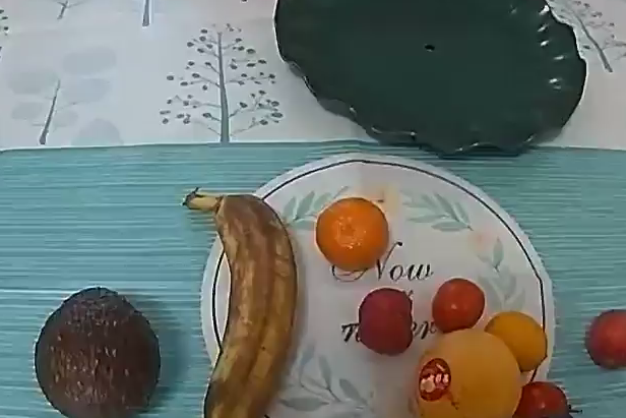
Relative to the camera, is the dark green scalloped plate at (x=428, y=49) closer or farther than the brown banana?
farther

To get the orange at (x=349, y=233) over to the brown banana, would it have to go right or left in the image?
left

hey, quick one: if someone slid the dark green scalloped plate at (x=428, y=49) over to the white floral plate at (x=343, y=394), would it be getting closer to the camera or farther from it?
closer

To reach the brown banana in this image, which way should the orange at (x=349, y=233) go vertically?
down

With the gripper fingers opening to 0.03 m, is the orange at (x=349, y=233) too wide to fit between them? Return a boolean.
true

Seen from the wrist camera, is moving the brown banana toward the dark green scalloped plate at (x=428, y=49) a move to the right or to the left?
right

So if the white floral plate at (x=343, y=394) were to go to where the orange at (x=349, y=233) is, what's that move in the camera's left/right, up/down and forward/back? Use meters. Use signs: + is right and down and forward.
(0.005, -0.083, 0.019)

